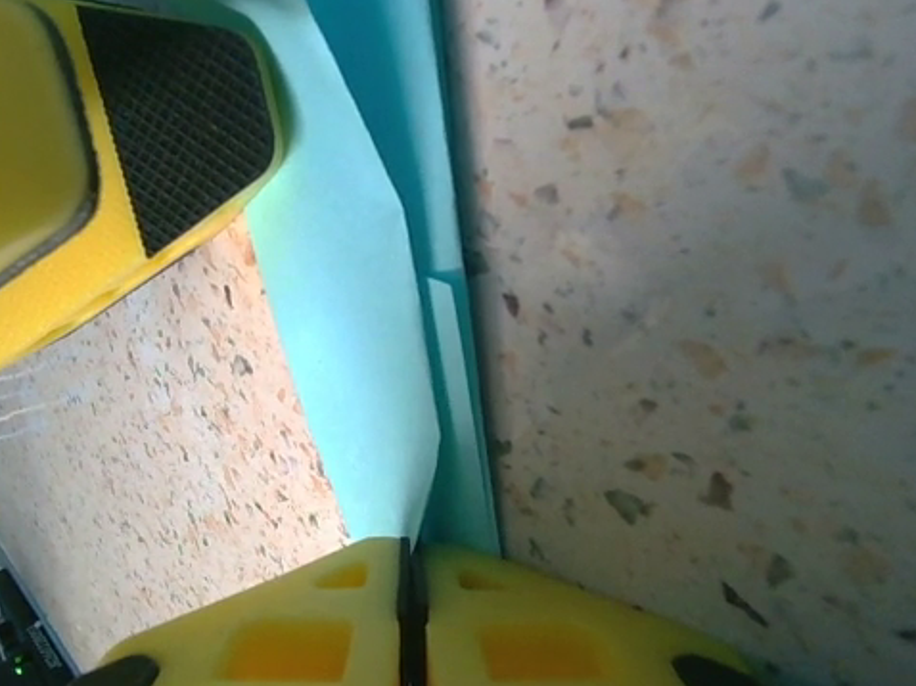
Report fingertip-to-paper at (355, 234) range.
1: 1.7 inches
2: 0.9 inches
1

